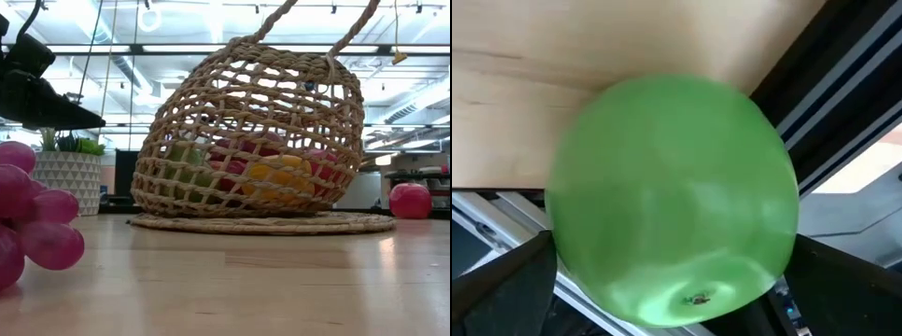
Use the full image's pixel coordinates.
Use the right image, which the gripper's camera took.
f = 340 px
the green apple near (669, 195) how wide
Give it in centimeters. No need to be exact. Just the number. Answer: 7
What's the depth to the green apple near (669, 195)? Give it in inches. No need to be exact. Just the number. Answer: 3
